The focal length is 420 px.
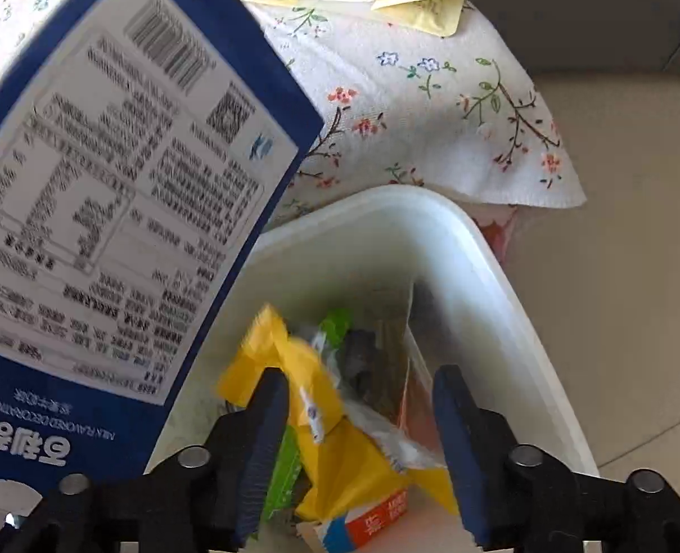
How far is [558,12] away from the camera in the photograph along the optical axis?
1.205 feet

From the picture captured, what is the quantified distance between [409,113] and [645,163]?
53.7 cm

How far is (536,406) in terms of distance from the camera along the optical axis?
188 millimetres

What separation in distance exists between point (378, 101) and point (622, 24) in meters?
0.487

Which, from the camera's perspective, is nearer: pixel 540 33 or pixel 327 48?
pixel 327 48

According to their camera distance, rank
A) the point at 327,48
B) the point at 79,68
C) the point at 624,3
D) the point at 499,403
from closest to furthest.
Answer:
1. the point at 79,68
2. the point at 327,48
3. the point at 499,403
4. the point at 624,3

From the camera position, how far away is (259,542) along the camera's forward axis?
10.18 inches

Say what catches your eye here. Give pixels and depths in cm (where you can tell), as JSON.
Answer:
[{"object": "yellow wrapper", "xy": [301, 392]}, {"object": "white bin", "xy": [504, 291], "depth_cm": 19.0}]

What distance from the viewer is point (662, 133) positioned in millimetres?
495

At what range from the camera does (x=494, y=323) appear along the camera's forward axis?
19.8cm

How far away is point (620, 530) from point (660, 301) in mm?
546

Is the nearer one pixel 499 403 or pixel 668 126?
pixel 499 403

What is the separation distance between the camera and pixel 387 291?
10.96 inches

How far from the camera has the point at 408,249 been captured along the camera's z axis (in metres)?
0.232

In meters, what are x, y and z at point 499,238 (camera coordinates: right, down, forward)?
(0.104, -0.024, 0.259)

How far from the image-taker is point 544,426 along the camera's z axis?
0.607ft

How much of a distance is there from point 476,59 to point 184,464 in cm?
19.0

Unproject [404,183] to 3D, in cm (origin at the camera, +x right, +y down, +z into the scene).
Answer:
(3.1, -4.5, 19.9)
